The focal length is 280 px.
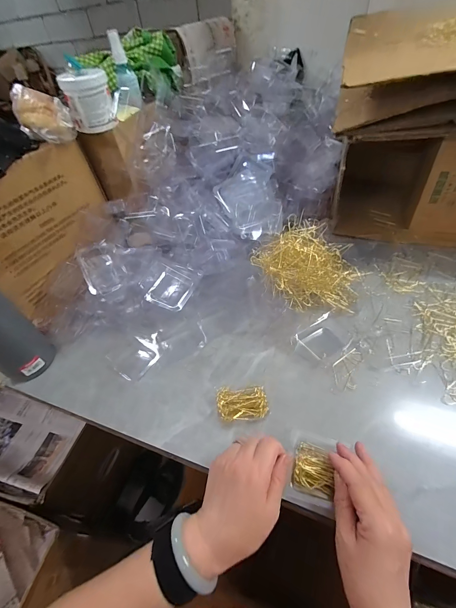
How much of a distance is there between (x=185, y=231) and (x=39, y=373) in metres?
0.37

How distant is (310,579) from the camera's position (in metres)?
0.39

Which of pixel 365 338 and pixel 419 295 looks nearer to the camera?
pixel 365 338

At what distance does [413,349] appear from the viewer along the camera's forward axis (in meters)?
0.45

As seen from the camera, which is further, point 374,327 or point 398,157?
point 398,157

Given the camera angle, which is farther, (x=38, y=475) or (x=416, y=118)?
(x=38, y=475)

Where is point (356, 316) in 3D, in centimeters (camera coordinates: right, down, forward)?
(23.3, 2.2, 50.3)

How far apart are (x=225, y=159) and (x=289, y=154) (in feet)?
0.49

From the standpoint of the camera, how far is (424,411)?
0.39 meters

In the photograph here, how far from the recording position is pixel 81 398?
1.516 ft

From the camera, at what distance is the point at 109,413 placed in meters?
0.44

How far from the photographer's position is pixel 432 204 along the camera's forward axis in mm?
604

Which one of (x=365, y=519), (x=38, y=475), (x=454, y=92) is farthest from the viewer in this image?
(x=38, y=475)

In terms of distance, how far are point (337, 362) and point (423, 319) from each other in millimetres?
184

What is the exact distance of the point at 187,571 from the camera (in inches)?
10.37

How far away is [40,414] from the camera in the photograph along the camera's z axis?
2.706 ft

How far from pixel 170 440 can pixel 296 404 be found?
188 millimetres

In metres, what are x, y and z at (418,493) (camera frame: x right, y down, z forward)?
(0.227, 0.226, 0.333)

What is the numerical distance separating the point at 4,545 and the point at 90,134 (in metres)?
1.06

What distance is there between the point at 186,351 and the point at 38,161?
0.41 m

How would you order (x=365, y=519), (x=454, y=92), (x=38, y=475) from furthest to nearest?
(x=38, y=475)
(x=454, y=92)
(x=365, y=519)

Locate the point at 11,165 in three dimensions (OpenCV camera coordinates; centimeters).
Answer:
(-34.5, -22.0, 43.7)

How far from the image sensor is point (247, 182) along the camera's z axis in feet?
1.87
